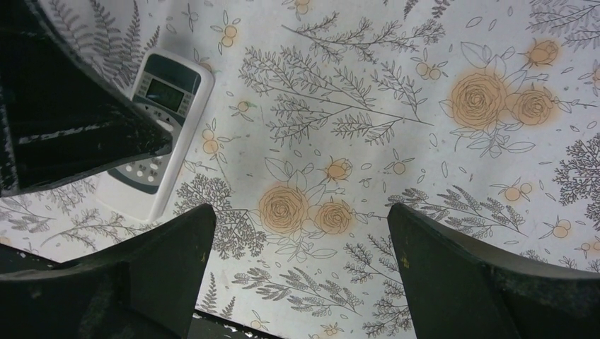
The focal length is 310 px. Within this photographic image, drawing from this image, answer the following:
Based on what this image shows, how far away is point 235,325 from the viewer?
26.3 cm

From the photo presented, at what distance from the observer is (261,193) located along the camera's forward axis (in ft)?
0.818

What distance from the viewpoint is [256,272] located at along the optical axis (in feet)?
0.842

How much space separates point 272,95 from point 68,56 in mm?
138

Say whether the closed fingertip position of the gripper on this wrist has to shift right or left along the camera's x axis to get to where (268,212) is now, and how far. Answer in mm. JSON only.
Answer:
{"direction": "left", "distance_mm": 27}

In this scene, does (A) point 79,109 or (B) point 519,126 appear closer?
(A) point 79,109

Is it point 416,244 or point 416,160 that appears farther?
point 416,160

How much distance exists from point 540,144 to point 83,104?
0.974 feet

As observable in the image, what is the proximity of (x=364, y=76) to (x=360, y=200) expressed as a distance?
96 mm

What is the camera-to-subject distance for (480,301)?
7.4 centimetres

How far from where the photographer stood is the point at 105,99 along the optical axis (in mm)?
147

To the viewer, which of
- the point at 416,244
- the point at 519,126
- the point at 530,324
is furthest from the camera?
the point at 519,126

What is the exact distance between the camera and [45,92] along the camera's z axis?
0.128 meters

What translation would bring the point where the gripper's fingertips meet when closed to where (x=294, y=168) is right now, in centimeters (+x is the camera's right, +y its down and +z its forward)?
(-0.6, -2.2, 9.6)

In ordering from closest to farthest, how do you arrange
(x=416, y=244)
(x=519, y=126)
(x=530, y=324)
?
(x=530, y=324) < (x=416, y=244) < (x=519, y=126)

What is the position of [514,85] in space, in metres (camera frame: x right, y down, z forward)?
(0.159, -0.066, 0.227)

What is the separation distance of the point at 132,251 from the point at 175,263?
0.020 metres

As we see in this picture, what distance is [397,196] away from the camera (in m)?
0.242

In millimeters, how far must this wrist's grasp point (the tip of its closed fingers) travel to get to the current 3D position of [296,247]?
112

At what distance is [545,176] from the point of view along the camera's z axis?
0.233 metres

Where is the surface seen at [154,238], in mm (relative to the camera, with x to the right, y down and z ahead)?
(-48, 21, 98)

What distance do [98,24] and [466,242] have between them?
29.9 centimetres

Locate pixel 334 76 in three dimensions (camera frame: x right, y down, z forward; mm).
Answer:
(24, -74, 236)

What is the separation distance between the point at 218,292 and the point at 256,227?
68 mm

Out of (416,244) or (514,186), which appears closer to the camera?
(416,244)

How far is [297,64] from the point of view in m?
0.237

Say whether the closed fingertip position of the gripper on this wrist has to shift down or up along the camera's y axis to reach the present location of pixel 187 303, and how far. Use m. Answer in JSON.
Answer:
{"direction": "down", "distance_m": 0.031}
